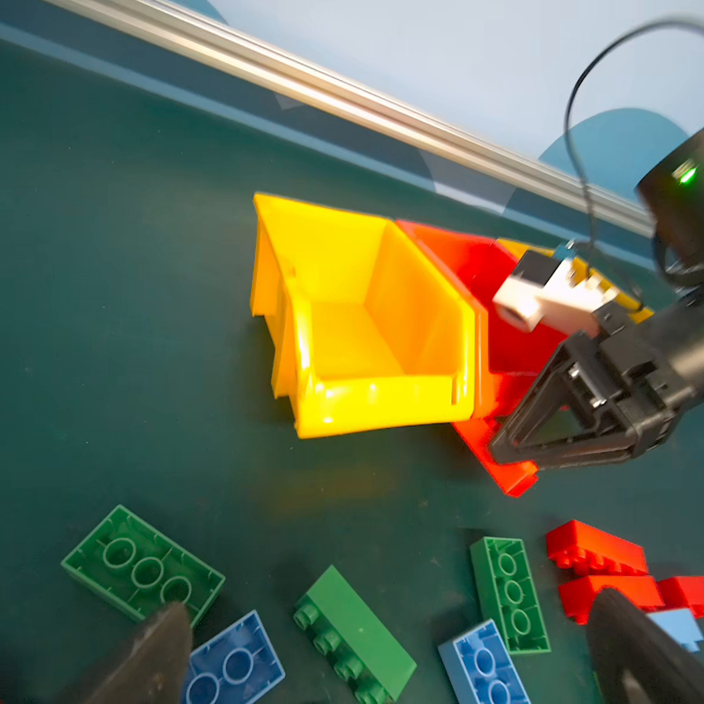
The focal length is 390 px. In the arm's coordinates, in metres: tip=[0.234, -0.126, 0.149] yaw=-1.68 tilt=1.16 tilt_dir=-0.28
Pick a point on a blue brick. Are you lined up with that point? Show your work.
Blue brick: at (235, 670)
Where the gripper would land if lowered straight down: (280, 665)
Offset right in the picture ≈ -0.019 m
Offset up in the picture ≈ -0.002 m
Picture right, in the arm's axes = (cos(yaw), sin(yaw)) = (cos(-1.68), sin(-1.68)) = (-0.109, -0.994)
Picture up, in the arm's axes = (-sin(yaw), cos(yaw)) = (0.994, -0.109)
Move = offset right × picture right + offset up × picture up = -0.019 × (-0.109, -0.994) + (-0.002) × (0.994, -0.109) = (0.000, 0.019) m
Goal = tip + move = (0.234, -0.126) + (0.000, 0.019) = (0.234, -0.107) m
Length of the move = √(0.000² + 0.019²) = 0.019 m
Lined up (within 0.02 m)? 0.019 < 0.02, so yes
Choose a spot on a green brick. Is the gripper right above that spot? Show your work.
Green brick: at (134, 565)
Where the gripper would land if lowered straight down: (280, 665)
Offset right in the picture ≈ -0.073 m
Offset up in the picture ≈ 0.036 m
Picture right, in the arm's axes = (cos(yaw), sin(yaw)) = (cos(-1.68), sin(-1.68)) = (-0.109, -0.994)
Picture up, in the arm's axes = (-sin(yaw), cos(yaw)) = (0.994, -0.109)
Move = offset right × picture right + offset up × picture up = -0.073 × (-0.109, -0.994) + 0.036 × (0.994, -0.109) = (0.044, 0.069) m
Goal = tip + move = (0.234, -0.126) + (0.044, 0.069) = (0.278, -0.057) m
Length of the move = √(0.044² + 0.069²) = 0.082 m
Lined up (within 0.02 m)? 0.082 ≥ 0.02, so no
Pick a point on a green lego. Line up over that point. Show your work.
Green lego: at (505, 585)
Where the gripper would land if lowered straight down: (280, 665)
Offset right in the picture ≈ 0.136 m
Offset up in the picture ≈ 0.042 m
Picture right, in the arm's axes = (cos(yaw), sin(yaw)) = (cos(-1.68), sin(-1.68)) = (-0.109, -0.994)
Picture up, in the arm's axes = (-sin(yaw), cos(yaw)) = (0.994, -0.109)
Move = offset right × picture right + offset up × picture up = 0.136 × (-0.109, -0.994) + 0.042 × (0.994, -0.109) = (0.027, -0.140) m
Goal = tip + move = (0.234, -0.126) + (0.027, -0.140) = (0.261, -0.266) m
Length of the move = √(0.027² + (-0.140)²) = 0.143 m
Lined up before moving (within 0.02 m)? 0.143 ≥ 0.02, so no
